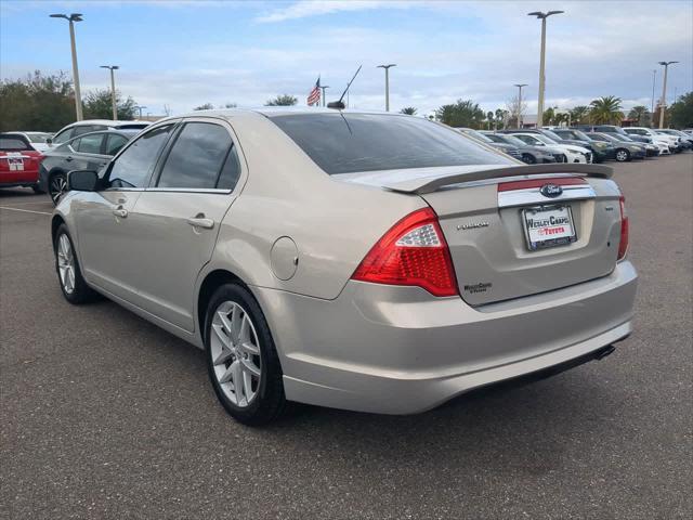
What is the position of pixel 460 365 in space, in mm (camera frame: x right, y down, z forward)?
(453, 419, 2543)

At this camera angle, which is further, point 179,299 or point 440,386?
point 179,299

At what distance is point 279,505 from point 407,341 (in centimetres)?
85

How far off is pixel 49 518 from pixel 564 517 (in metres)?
2.01

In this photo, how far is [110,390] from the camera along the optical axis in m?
3.72

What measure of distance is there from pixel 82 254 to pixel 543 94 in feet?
121

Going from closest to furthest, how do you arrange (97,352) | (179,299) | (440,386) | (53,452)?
(440,386) < (53,452) < (179,299) < (97,352)

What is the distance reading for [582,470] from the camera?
2.82 metres

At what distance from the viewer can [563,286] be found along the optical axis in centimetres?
290

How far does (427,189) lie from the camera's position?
2.55 meters

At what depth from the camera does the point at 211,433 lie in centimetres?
319

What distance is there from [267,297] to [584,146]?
94.5 ft

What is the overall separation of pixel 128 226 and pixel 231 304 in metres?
1.37

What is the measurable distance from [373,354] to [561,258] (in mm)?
997

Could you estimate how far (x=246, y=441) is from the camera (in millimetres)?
3107

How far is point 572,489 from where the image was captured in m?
2.68

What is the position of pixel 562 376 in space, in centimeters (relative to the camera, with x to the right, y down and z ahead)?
(131, 70, 388)

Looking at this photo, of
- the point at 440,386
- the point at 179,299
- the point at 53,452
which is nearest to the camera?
the point at 440,386

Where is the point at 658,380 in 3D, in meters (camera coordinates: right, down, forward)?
(1.85, 0.71, 3.79)

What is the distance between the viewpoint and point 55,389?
12.3 feet

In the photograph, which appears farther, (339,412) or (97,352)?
(97,352)

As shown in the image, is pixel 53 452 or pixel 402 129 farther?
pixel 402 129

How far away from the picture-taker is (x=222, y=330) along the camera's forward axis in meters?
3.34
